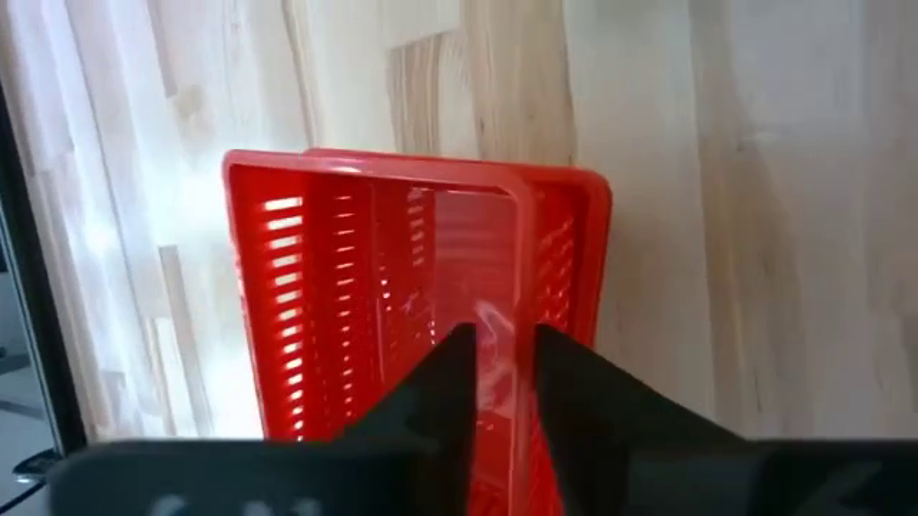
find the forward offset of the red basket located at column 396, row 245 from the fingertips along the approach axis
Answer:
~8.8 cm
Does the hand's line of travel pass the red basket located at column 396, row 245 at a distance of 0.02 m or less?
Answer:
no
